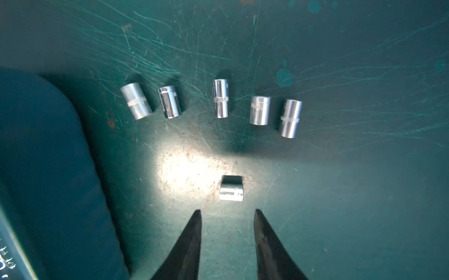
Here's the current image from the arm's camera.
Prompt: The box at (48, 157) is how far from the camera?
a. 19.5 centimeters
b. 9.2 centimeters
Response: b

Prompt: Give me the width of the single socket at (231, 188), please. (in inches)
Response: 0.7 inches

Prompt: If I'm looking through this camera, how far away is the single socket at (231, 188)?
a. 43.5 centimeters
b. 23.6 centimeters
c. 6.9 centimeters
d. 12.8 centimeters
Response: d

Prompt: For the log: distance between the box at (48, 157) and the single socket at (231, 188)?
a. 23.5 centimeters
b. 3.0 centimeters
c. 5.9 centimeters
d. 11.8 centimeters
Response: d

